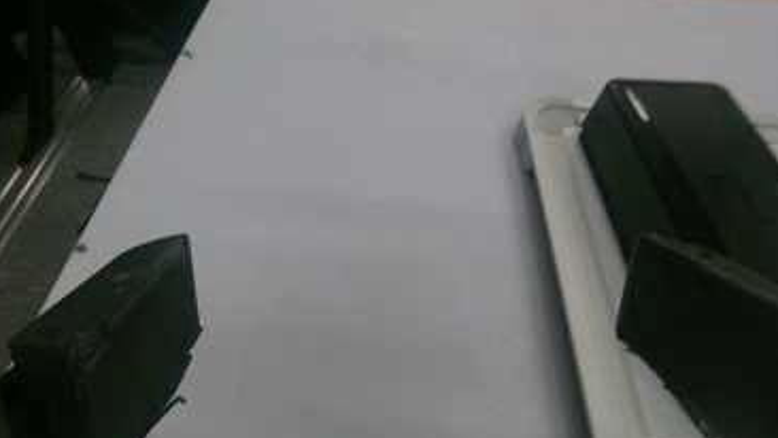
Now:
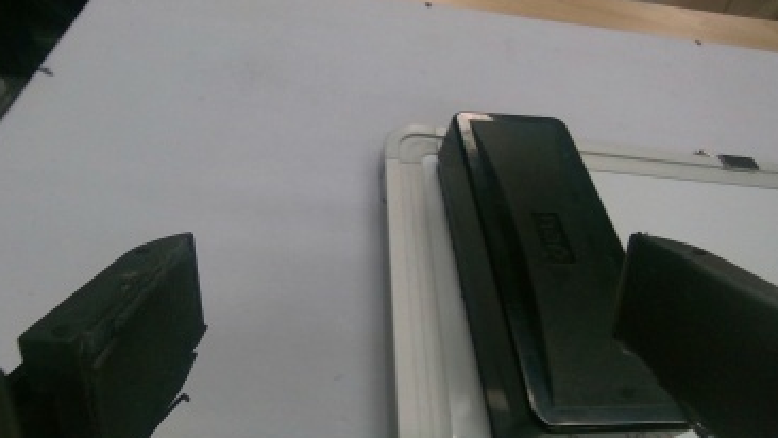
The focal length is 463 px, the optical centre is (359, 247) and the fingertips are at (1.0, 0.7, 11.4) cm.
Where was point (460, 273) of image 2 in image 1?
[622, 239]
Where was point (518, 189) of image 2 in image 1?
[690, 153]
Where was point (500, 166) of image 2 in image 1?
[667, 130]
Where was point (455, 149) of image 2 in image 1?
[611, 116]
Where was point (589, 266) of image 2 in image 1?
out of view
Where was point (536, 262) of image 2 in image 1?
[725, 224]
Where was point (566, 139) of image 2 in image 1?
[732, 104]
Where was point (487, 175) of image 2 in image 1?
[654, 138]
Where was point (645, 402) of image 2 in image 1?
out of view
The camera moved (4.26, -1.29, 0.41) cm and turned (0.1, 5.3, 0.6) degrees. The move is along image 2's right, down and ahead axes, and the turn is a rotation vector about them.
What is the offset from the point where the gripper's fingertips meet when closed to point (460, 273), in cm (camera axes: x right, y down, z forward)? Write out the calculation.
In image 1: (622, 239)
Lens distortion: small
With the camera's turn undone = (622, 239) rotated by (-0.1, -5.3, -0.6) degrees = (568, 238)
Disparity in x = 568 - 460 = 108 px
Pixels from centre = 568 - 359 = 209 px
Depth = (focal length × move right - pixels from centre × move ahead) / disparity = (463 × 4.26 - 209 × 0.41) / 108 = (1972.38 - 85.69) / 108 = 1886.69 / 108 = 17.5 cm
Right of the camera = (x - centre x) × depth / focal length = (460 - 359) × 17.5 / 463 = 3.8 cm
Down from the camera = (y - centre y) × depth / focal length = (273 - 247) × 17.5 / 463 = 1.0 cm
Offset = (right, down, depth) - fingertips = (3.8, 1.0, 17.5) - (1.0, 0.7, 11.4) = (2.8, 0.3, 6.1) cm
Would the fingertips close on that exact spot? no
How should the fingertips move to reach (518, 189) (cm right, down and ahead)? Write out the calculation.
In image 1: (690, 153)
Lens distortion: small
With the camera's turn undone = (690, 153) rotated by (-0.1, -5.3, -0.6) degrees = (628, 156)
Disparity in x = 628 - 518 = 110 px
Pixels from centre = 628 - 359 = 269 px
Depth = (focal length × move right - pixels from centre × move ahead) / disparity = (463 × 4.26 - 269 × 0.41) / 110 = (1972.38 - 110.29) / 110 = 1862.09 / 110 = 16.9 cm
Right of the camera = (x - centre x) × depth / focal length = (518 - 359) × 16.9 / 463 = 5.8 cm
Down from the camera = (y - centre y) × depth / focal length = (189 - 247) × 16.9 / 463 = -2.1 cm
Offset = (right, down, depth) - fingertips = (5.8, -2.1, 16.9) - (1.0, 0.7, 11.4) = (4.8, -2.8, 5.5) cm
Would the fingertips close on that exact spot? no
